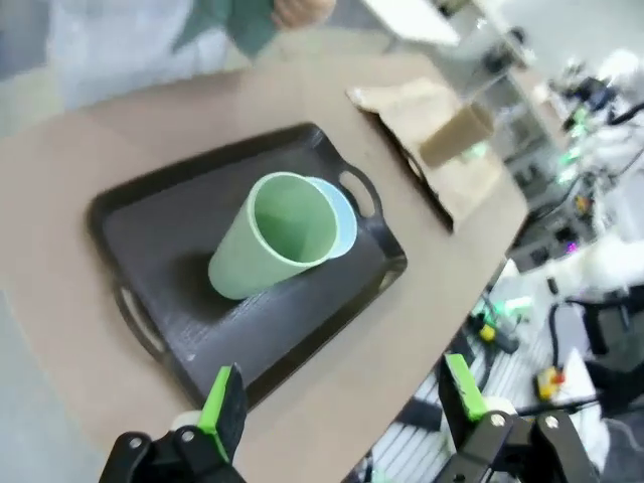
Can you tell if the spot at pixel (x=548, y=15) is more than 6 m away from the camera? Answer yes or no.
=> no
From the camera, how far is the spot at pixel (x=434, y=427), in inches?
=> Around 26.7 in.
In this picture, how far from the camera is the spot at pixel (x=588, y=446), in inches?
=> Somewhere near 37.0 in.
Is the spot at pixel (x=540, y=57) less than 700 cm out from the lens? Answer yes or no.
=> yes
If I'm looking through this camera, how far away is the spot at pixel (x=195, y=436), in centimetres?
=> That's 9.0 cm.
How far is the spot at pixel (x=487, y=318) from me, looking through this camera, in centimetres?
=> Roughly 92.9 cm.
